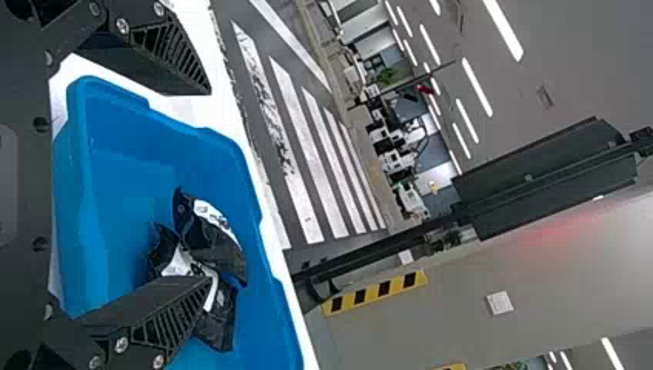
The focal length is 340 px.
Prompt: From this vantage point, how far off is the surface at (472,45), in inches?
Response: 224.2 in

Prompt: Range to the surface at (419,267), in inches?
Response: 95.7 in

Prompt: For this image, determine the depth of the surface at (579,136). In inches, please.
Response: 59.7 in

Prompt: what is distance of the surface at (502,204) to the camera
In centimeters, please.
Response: 152.7 cm

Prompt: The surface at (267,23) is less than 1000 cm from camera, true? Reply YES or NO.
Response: YES

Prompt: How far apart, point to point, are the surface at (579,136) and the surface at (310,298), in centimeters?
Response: 187.2 cm

